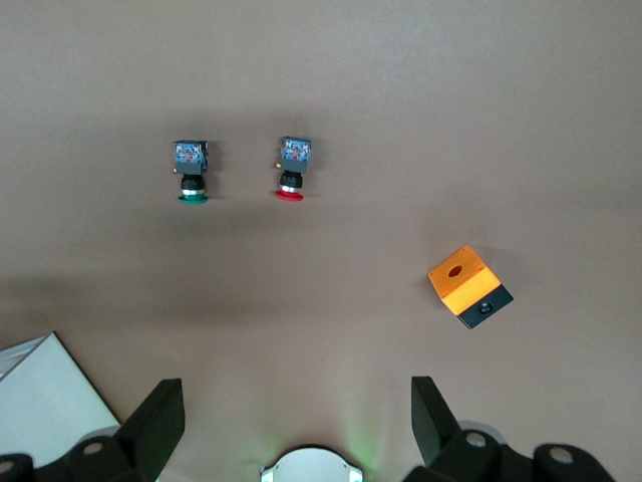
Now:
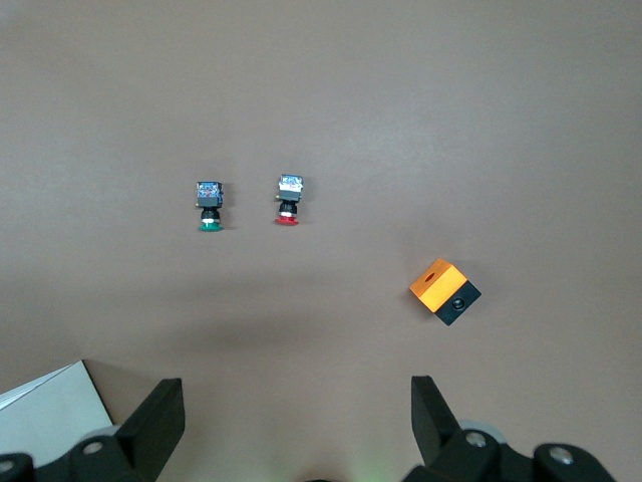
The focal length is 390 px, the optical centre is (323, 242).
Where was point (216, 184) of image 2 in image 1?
[198, 145]
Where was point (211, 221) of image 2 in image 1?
[193, 193]
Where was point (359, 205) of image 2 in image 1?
[379, 178]
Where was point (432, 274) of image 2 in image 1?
[458, 268]
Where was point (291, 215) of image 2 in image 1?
[295, 190]
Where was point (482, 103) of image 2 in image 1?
[558, 53]
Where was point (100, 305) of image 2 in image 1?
[67, 277]
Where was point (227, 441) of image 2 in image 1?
[219, 409]
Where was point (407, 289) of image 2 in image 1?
[425, 276]
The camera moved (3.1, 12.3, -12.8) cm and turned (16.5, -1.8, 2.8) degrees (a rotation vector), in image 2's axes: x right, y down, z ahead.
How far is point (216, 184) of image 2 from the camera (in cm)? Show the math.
In image 1: (198, 145)
Lens distortion: small
Corrected for the turn = (198, 145) rotated by (-16.5, 1.8, -2.8) degrees = (213, 265)
Shift in y = 265 - 184 = 81 px
Pixels from centre = 265 - 242 = 23 px
Depth = (focal length · move down - pixels from centre · move ahead) / shift = (390 · 12.3 - 23 · (-12.8)) / 81 = (4797 - (-294.4)) / 81 = 5091.4 / 81 = 62.9 cm
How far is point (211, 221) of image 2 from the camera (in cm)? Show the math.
In image 1: (193, 193)
Lens distortion: small
Corrected for the turn = (193, 193) rotated by (-16.5, 1.8, -2.8) degrees = (206, 312)
Shift in y = 312 - 221 = 91 px
Pixels from centre = 312 - 242 = 70 px
Depth = (focal length · move down - pixels from centre · move ahead) / shift = (390 · 12.3 - 70 · (-12.8)) / 91 = (4797 - (-896)) / 91 = 5693 / 91 = 62.6 cm
